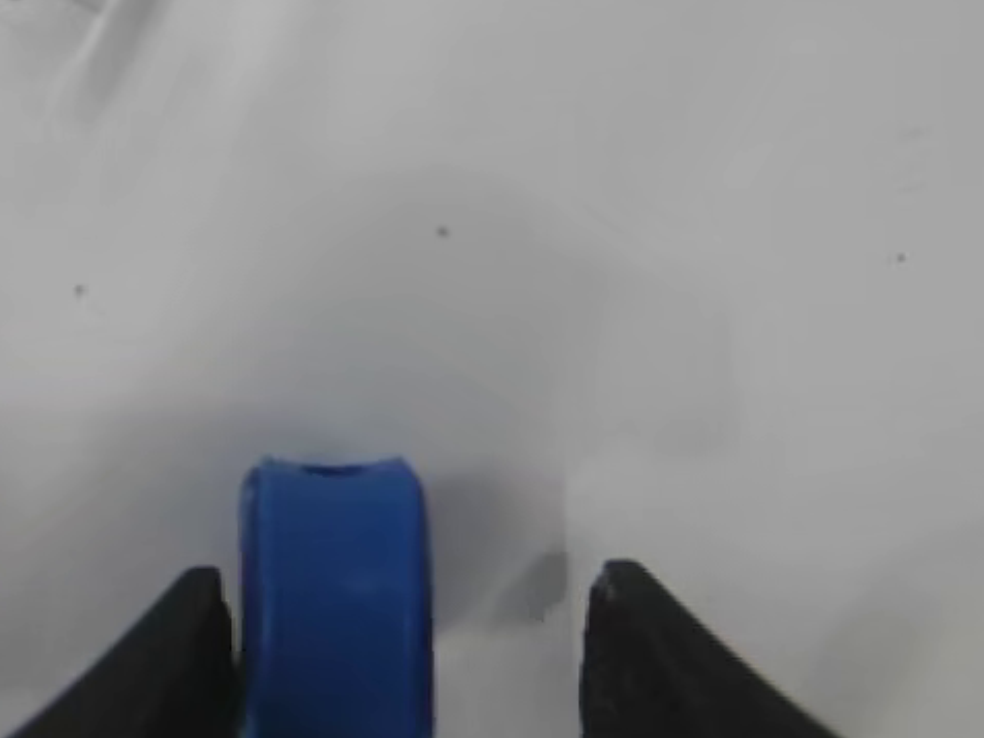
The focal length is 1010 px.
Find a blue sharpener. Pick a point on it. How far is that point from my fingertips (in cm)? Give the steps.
Where the fingertips would meet: at (406, 593), depth ≈ 12.1 cm
Blue sharpener: at (335, 538), depth ≈ 10.6 cm
Forward = object depth − fingertip depth = 10.6 − 12.1 = -1.5 cm
Right of the fingertips ≈ -0.7 cm
Down from the fingertips ≈ -0.9 cm
Total distance = √(forward² + right² + down²) = √((-1.5)² + (-0.7)² + (-0.9)²) = 1.9 cm
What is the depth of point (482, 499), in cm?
13.3
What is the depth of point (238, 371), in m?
0.126
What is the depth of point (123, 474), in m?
0.126
